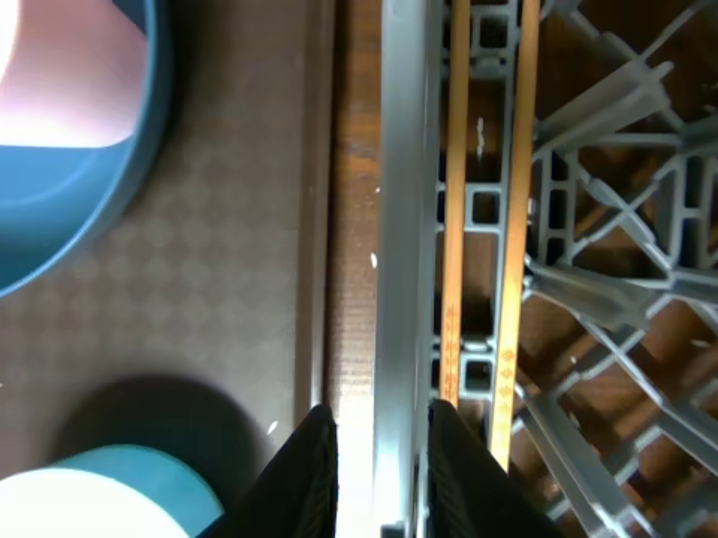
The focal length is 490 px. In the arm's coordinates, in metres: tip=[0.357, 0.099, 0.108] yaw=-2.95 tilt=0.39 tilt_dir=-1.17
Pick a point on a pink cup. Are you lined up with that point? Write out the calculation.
Pink cup: pixel (21, 69)
Where the gripper would land: (396, 332)
Error right in the image: about -0.100 m
Error up in the image: about 0.087 m
Image right, in the arm's axes = (cos(yaw), sin(yaw)) = (cos(-2.95), sin(-2.95)) = (-0.982, -0.190)
Image up, in the arm's axes = (-sin(yaw), cos(yaw)) = (0.190, -0.982)
Move = error right * image right + error up * image up = -0.100 * (-0.982, -0.190) + 0.087 * (0.190, -0.982) = (0.115, -0.066) m
Target = tip + move = (0.357, 0.099) + (0.115, -0.066) = (0.472, 0.033) m
Length of the move = sqrt(0.115^2 + (-0.066)^2) = 0.133 m
Lined up (within 0.02 m)? 0.133 >= 0.02, so no
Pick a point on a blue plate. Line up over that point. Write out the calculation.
Blue plate: pixel (2, 206)
Where the gripper would land: (396, 332)
Error right in the image: about -0.184 m
Error up in the image: about 0.055 m
Image right, in the arm's axes = (cos(yaw), sin(yaw)) = (cos(-2.95), sin(-2.95)) = (-0.982, -0.190)
Image up, in the arm's axes = (-sin(yaw), cos(yaw)) = (0.190, -0.982)
Move = error right * image right + error up * image up = -0.184 * (-0.982, -0.190) + 0.055 * (0.190, -0.982) = (0.191, -0.019) m
Target = tip + move = (0.357, 0.099) + (0.191, -0.019) = (0.548, 0.080) m
Length of the move = sqrt(0.191^2 + (-0.019)^2) = 0.192 m
Lined up before moving (within 0.02 m)? 0.192 >= 0.02, so no
